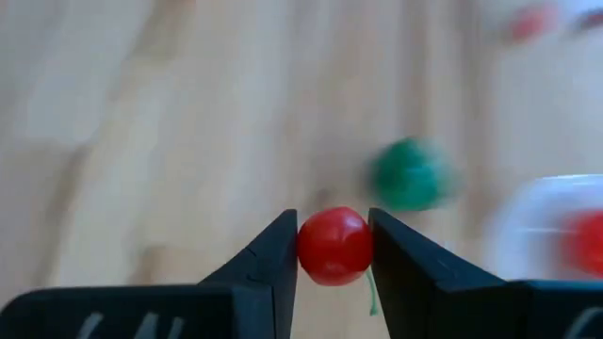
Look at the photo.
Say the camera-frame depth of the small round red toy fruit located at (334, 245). Approximately 0.090m
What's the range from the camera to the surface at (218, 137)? Approximately 0.212m
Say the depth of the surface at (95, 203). Approximately 0.190m
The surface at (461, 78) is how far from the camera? Approximately 0.268m
